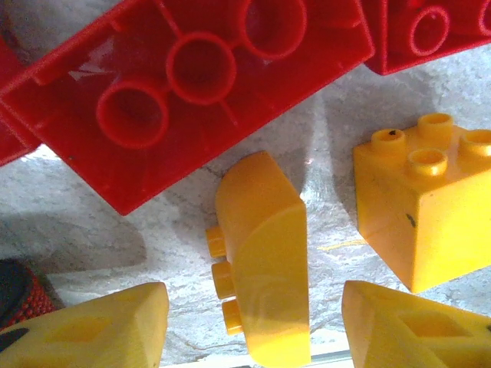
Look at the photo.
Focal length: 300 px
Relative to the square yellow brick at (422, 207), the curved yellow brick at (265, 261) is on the left in the image.
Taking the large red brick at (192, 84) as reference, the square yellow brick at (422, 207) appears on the right side in the photo.
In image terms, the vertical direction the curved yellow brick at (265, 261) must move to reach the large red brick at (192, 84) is up.
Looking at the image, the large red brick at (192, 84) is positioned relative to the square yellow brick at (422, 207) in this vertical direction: up.
